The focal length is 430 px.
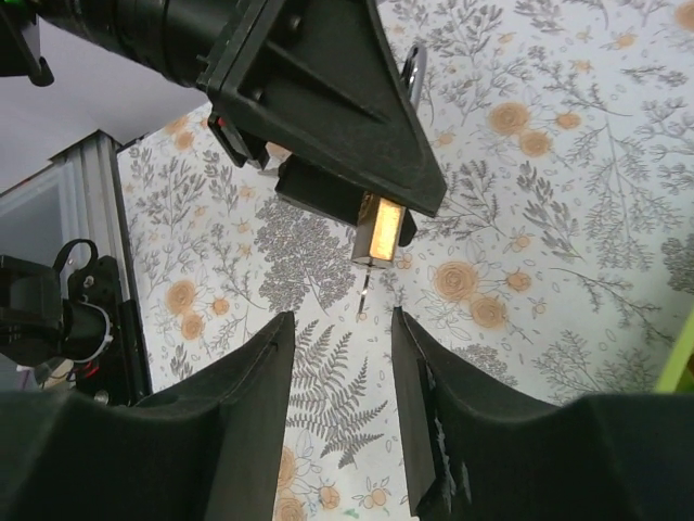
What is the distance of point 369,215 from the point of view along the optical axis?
6.64 inches

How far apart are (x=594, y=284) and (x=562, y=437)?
375 millimetres

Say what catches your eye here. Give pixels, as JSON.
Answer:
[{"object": "thin key", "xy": [363, 294]}]

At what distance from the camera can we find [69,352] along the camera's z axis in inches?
17.71

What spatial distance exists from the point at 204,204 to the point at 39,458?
1.700 ft

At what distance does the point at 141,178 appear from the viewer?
1.863ft

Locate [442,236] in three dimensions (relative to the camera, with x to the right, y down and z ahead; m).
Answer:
(0.093, -0.028, 0.415)

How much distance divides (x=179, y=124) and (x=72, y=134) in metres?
0.17

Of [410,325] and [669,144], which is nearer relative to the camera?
[410,325]

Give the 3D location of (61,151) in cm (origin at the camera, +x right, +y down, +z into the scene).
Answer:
(-42.8, -17.0, 63.1)

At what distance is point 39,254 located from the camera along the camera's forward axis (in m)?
0.58

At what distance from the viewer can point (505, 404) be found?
7.1cm

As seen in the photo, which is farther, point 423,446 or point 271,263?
point 271,263

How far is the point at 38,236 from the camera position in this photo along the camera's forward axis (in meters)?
0.60

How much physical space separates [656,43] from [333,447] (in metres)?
0.50

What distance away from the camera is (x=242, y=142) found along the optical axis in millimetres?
172

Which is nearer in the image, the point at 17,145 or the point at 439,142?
the point at 439,142

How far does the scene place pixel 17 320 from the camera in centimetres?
37.0
